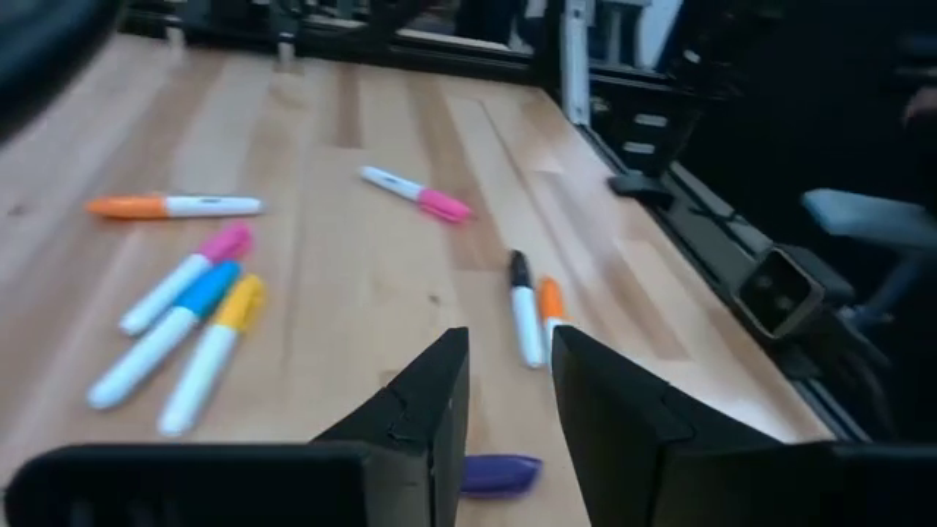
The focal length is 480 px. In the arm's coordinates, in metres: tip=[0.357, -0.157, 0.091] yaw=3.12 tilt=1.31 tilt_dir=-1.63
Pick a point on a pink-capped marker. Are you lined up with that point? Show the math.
Pink-capped marker: at (226, 246)
Where the gripper would land if lowered straight down: below the picture
Gap right in the picture ≈ -0.133 m
Gap up in the picture ≈ 0.135 m
Picture right, in the arm's axes = (cos(yaw), sin(yaw)) = (cos(3.12), sin(3.12)) = (-1.000, 0.022)
Picture up, in the arm's axes = (-sin(yaw), cos(yaw)) = (-0.022, -1.000)
Move = gap right × picture right + gap up × picture up = -0.133 × (-1.000, 0.022) + 0.135 × (-0.022, -1.000) = (0.130, -0.138) m
New position = tip + move = (0.357, -0.157) + (0.130, -0.138) = (0.487, -0.295) m
Length of the move = √(0.130² + (-0.138)²) = 0.190 m
Lined up (within 0.02 m)? 0.190 ≥ 0.02, so no
